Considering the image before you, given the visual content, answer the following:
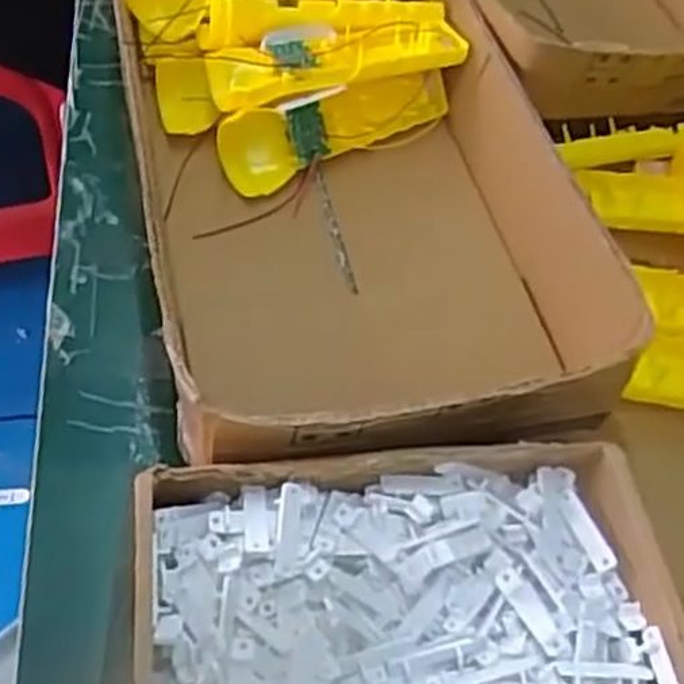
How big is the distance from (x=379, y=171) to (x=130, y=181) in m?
0.16

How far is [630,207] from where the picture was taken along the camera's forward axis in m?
0.56

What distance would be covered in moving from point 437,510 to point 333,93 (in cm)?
27.2

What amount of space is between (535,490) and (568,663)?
0.07 metres

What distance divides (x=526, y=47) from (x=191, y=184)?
0.736 feet

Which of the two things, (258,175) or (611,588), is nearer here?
(611,588)

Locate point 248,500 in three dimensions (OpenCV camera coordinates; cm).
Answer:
(-4.0, 6.7, 38.6)

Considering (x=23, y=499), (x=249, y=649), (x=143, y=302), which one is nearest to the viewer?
(x=249, y=649)

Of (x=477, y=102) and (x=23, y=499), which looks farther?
(x=23, y=499)

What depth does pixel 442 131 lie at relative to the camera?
1.960ft

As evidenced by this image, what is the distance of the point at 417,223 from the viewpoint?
22.00 inches

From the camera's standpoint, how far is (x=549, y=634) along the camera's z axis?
0.38 m

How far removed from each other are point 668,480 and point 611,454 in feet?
0.35

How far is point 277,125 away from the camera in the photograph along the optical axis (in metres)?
0.54

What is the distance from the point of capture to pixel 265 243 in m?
0.52

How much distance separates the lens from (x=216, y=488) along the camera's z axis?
0.39 m

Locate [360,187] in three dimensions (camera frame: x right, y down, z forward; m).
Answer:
(0.011, -0.100, 0.566)

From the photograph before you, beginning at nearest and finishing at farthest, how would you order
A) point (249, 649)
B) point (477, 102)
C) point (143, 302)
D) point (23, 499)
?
point (249, 649), point (143, 302), point (477, 102), point (23, 499)

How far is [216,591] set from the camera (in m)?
0.36

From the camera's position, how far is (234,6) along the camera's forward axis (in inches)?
21.46

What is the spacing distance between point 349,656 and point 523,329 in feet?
0.74

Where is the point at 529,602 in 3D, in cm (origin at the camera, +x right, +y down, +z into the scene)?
(7.7, 10.6, 38.5)
